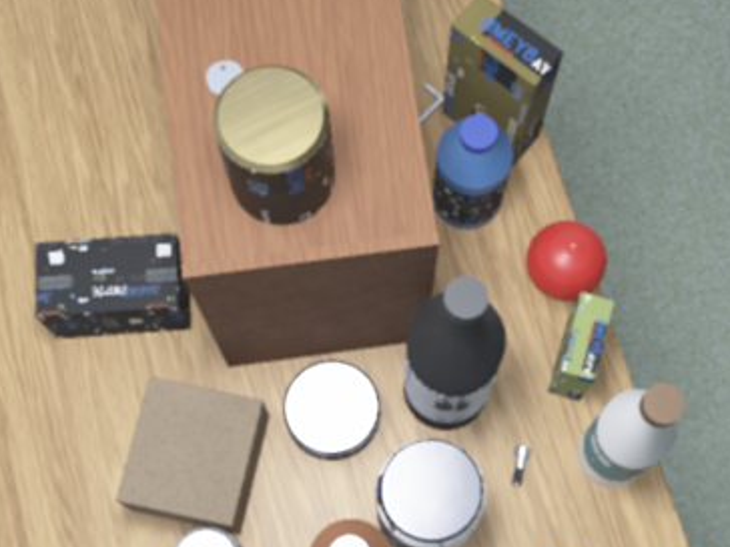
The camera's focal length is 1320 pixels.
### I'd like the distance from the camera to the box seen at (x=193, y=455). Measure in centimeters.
109.2 cm

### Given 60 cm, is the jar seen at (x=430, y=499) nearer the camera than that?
no

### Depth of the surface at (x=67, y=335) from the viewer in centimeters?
118.6 cm

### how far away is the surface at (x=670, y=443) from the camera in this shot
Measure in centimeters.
101.4 cm

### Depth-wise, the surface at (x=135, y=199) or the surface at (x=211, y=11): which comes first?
the surface at (x=211, y=11)

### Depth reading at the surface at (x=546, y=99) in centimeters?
115.3 cm

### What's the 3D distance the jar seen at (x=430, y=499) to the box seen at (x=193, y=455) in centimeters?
21.1 cm

